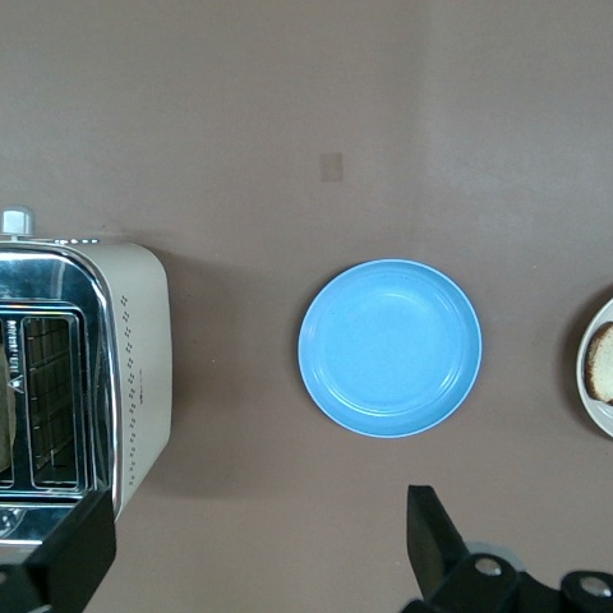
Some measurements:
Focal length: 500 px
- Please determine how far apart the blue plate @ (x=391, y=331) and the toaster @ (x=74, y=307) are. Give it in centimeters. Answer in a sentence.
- The actual distance between the blue plate @ (x=391, y=331) and the toaster @ (x=74, y=307) is close to 32.5cm.
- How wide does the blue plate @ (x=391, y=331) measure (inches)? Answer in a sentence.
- The width across the blue plate @ (x=391, y=331) works out to 7.8in.
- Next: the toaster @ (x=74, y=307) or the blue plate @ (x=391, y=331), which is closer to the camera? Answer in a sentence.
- Between the toaster @ (x=74, y=307) and the blue plate @ (x=391, y=331), the one that comes first in depth is the toaster.
